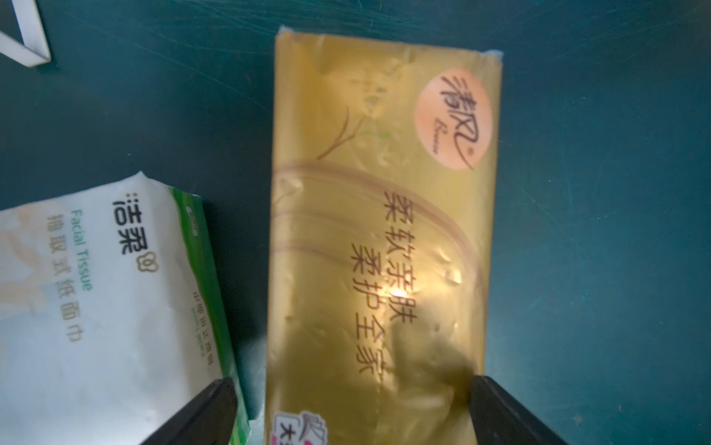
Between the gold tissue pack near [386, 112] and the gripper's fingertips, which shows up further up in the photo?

In the photo, the gold tissue pack near [386, 112] appears further up.

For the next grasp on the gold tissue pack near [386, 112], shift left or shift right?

I'm going with right.

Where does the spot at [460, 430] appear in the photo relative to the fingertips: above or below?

In the photo, the spot at [460, 430] is below the fingertips.

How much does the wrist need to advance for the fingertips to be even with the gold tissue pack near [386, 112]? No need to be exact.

3 cm or so.

